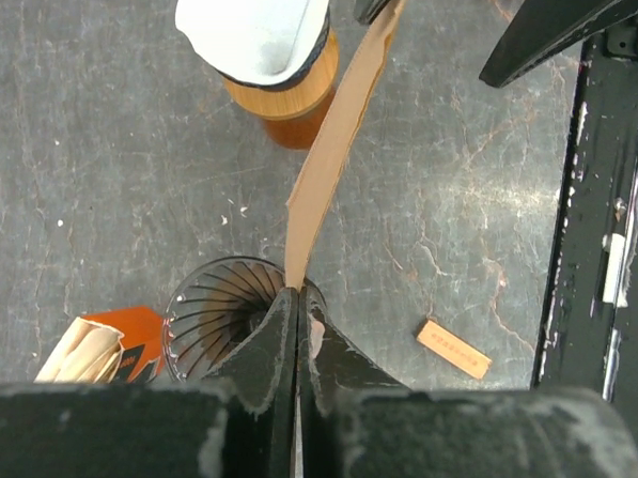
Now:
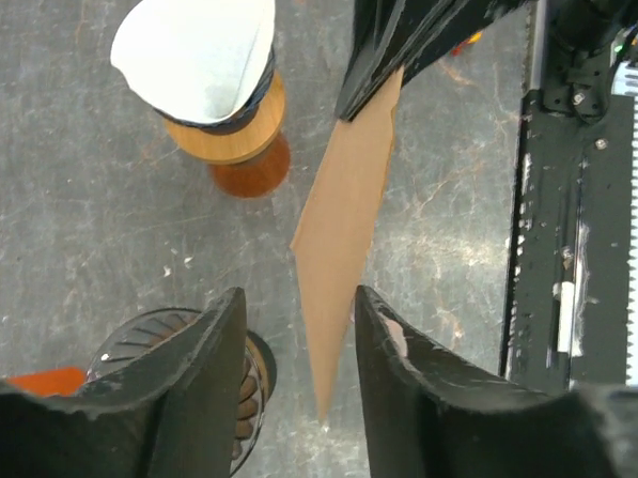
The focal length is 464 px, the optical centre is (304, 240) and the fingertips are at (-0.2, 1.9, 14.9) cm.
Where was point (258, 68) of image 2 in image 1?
[314, 28]
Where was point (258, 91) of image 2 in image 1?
[314, 50]
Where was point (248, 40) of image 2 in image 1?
out of view
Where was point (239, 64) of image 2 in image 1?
[295, 21]
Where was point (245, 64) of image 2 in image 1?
[300, 21]
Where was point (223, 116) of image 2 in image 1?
[278, 72]
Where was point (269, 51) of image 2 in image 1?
[326, 10]
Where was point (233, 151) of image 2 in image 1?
[288, 107]
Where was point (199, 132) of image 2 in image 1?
[256, 90]
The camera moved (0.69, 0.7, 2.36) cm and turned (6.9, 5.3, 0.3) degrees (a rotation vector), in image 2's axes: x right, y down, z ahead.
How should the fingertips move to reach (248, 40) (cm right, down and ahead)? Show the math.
In image 1: out of view, so can't triangulate
Depth: about 31.8 cm
Right of the camera = (x - centre x) * depth / focal length = (248 - 304) * 31.8 / 464 = -3.8 cm
Down from the camera = (y - centre y) * depth / focal length = (40 - 240) * 31.8 / 464 = -13.7 cm
Offset = (right, down, depth) - fingertips = (-3.8, -13.7, 31.8) - (-0.2, 1.9, 14.9) = (-3.6, -15.6, 16.9) cm
Is that point where the fingertips would close? no
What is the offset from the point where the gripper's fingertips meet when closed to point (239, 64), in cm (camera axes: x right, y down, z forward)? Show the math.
In image 1: (295, 21)
Lens distortion: small
Corrected for the turn = (295, 21) rotated by (-6.9, -5.3, -0.3) degrees = (252, 85)
Disparity in y = 85 - 64 = 21 px
Pixels from centre = 85 - 240 = -155 px
Depth = (focal length * move down - pixels from centre * move ahead) / disparity = (464 * 0.7 - (-155) * 2.36) / 21 = (324.8 - (-365.8)) / 21 = 690.6 / 21 = 32.9 cm
Right of the camera = (x - centre x) * depth / focal length = (239 - 304) * 32.9 / 464 = -4.6 cm
Down from the camera = (y - centre y) * depth / focal length = (64 - 240) * 32.9 / 464 = -12.5 cm
Offset = (right, down, depth) - fingertips = (-4.6, -12.5, 32.9) - (-0.2, 1.9, 14.9) = (-4.4, -14.4, 18.0) cm
Is that point where the fingertips would close? no
